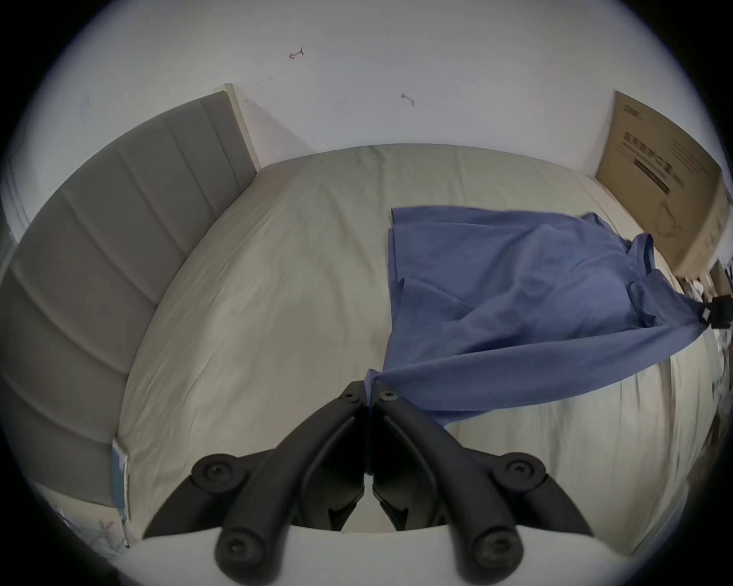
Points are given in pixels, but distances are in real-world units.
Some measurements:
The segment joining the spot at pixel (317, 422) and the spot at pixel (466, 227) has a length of 34 cm.
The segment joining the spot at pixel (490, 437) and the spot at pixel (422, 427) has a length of 16 cm.
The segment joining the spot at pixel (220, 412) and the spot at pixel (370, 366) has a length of 19 cm.
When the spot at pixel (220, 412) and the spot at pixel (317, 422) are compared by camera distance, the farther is the spot at pixel (220, 412).
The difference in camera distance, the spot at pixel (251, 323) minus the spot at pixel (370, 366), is 5 cm.
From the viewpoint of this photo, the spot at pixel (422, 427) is 6 cm away.
